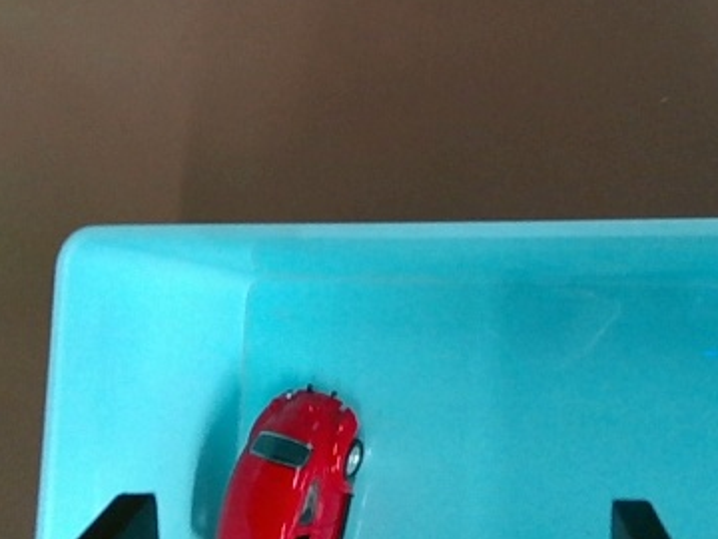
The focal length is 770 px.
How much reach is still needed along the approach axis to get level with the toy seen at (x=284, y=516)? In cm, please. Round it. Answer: 13 cm
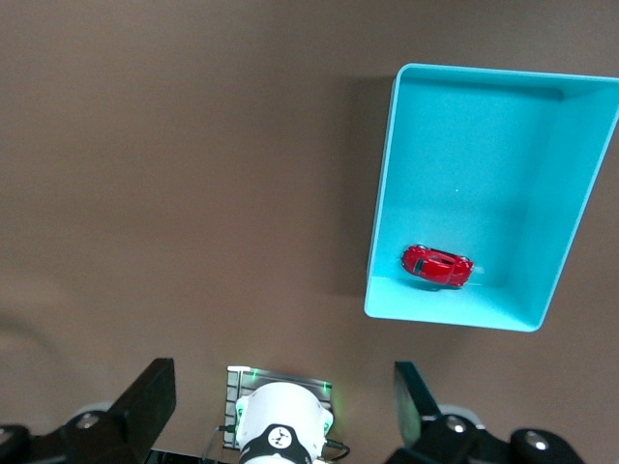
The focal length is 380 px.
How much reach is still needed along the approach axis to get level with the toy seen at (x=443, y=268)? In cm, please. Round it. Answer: 38 cm
